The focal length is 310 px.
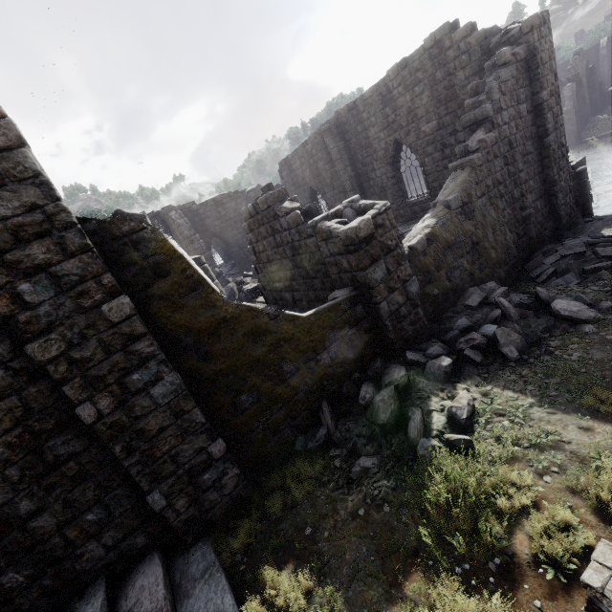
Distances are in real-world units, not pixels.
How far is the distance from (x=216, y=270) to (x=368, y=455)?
16091 mm

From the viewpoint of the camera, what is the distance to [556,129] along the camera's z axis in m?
10.9

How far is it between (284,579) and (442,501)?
2.39 meters

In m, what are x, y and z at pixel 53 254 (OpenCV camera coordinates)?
(-3.40, -0.69, 4.12)

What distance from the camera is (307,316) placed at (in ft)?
21.2

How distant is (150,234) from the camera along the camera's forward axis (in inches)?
195

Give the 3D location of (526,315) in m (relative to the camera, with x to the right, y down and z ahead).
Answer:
(5.42, 0.22, 7.52)

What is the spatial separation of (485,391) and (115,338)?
6.69 meters

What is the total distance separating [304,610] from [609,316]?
27.5 ft

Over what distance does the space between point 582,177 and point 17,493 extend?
19197 mm

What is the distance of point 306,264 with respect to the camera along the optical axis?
365 inches

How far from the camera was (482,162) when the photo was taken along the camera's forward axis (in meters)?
9.38

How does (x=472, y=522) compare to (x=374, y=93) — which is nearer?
(x=472, y=522)

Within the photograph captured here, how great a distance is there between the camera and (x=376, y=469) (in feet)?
17.3

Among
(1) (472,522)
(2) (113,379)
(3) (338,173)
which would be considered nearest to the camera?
(1) (472,522)

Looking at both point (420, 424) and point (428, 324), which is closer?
point (420, 424)

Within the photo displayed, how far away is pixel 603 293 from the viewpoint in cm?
799

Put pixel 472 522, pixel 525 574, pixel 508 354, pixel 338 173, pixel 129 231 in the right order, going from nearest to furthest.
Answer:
pixel 525 574, pixel 472 522, pixel 129 231, pixel 508 354, pixel 338 173

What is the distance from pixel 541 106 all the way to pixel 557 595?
1339cm

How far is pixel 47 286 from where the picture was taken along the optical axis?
4098 mm

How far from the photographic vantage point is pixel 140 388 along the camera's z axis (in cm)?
470

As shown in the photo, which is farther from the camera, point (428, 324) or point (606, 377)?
point (428, 324)

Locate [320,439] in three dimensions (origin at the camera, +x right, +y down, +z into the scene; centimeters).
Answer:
(30, 274, 629)
